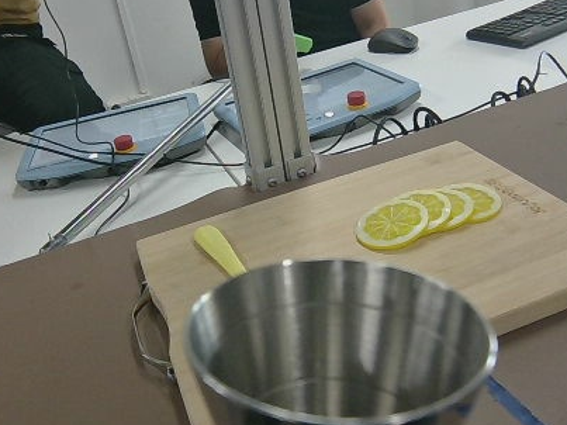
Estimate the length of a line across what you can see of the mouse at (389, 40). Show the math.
Real size ≈ 9.5 cm
Endpoints: (369, 40), (417, 40)
Size in the image = 417 − 369 = 48 px
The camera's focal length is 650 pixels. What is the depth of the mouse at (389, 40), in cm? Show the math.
Depth = focal length × real size / size in the image = 650 × 9.5 / 48 = 128.6 cm
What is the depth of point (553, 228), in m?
0.491
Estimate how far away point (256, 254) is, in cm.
52.5
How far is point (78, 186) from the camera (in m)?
0.987
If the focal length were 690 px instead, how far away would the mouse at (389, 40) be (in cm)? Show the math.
Depth = focal length × real size / size in the image = 690 × 9.5 / 48 = 136.6 cm
